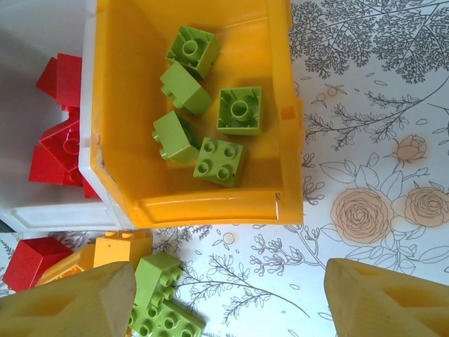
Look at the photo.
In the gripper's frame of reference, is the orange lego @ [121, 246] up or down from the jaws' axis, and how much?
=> 6.7 cm down
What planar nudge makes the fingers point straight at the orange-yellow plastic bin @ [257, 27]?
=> 2.6 cm right; 8.2 cm up
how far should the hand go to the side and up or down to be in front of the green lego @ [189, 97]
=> 2.7 cm left; 3.3 cm up
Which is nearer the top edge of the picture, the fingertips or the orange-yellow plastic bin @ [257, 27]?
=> the orange-yellow plastic bin @ [257, 27]
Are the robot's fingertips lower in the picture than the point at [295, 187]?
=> yes
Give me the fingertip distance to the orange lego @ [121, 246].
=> approx. 13.9 cm
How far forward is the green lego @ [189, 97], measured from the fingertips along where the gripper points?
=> approx. 13.5 cm
